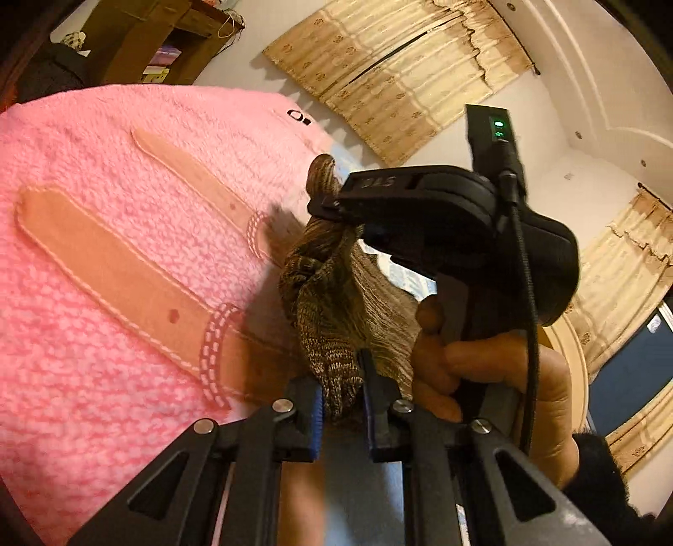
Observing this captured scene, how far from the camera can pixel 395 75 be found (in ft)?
4.548

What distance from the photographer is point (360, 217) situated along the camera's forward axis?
10.9 cm

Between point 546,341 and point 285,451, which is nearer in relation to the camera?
point 285,451

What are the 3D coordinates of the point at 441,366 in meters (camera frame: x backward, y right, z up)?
(-0.111, 0.048, -0.036)

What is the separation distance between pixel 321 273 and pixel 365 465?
0.125 metres

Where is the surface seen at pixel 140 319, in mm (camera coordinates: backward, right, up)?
(-88, -87, -13)

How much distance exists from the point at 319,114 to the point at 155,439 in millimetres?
2098

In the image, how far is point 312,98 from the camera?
1545 millimetres

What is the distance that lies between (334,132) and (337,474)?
2093 millimetres

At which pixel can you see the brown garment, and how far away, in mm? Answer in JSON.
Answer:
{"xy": [332, 303], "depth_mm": 131}

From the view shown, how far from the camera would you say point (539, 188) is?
172.9 centimetres

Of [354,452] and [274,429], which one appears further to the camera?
[354,452]

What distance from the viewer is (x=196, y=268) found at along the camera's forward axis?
129mm

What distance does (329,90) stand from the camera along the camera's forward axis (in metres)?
1.457

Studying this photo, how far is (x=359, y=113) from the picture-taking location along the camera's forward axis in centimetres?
158.9

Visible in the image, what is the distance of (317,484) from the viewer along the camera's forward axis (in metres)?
0.107

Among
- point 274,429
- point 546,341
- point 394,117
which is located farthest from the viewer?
point 394,117

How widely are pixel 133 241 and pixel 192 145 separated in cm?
13.1
